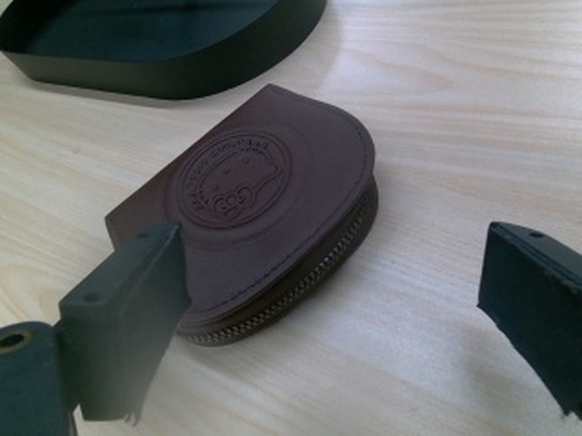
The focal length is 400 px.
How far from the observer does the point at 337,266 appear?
0.147 m

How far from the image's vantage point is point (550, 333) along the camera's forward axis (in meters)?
0.073

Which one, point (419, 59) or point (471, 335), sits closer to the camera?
point (471, 335)

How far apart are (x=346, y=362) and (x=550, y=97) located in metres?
0.139

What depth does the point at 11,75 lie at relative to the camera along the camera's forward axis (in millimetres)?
341

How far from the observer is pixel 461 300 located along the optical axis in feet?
0.439

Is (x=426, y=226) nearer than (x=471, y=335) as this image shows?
No

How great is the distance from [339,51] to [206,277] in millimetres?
153

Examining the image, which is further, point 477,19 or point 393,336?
point 477,19

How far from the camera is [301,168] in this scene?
0.150 m

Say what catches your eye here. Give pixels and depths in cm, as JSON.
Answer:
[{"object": "brown leather pouch", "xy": [259, 218], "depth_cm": 14.3}]

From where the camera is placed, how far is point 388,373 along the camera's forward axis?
0.129 meters

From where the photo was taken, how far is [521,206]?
14.4cm

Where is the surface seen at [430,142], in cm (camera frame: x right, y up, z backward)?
(6.1, 3.3, -17.1)

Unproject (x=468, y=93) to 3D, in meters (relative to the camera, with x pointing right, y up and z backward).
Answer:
(0.081, 0.057, -0.178)

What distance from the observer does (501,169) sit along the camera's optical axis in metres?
0.154

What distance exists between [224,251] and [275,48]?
139 millimetres

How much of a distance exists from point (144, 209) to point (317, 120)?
0.079 metres
